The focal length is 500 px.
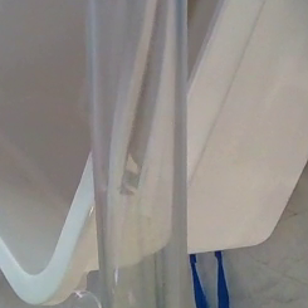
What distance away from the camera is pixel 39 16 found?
1.524 ft

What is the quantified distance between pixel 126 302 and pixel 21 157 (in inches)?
11.49

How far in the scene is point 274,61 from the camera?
239 mm

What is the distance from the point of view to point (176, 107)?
0.230 feet

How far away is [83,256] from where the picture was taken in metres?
0.20

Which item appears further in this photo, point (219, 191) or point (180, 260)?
point (219, 191)

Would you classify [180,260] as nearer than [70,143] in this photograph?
Yes

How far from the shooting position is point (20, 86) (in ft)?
1.56

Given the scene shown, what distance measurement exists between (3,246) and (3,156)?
0.384 feet

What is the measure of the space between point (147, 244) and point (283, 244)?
0.27m

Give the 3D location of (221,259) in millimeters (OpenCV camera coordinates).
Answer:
(49, 76, 354)

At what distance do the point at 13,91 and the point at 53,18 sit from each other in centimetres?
8.0

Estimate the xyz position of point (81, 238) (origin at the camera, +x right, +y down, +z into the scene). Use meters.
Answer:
(-0.029, 0.033, 0.193)

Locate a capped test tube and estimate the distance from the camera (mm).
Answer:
(136, 116), 68 mm

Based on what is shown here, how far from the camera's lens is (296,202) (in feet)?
1.04

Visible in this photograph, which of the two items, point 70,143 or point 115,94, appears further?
point 70,143

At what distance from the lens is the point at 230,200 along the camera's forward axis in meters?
0.27

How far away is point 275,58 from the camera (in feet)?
0.78
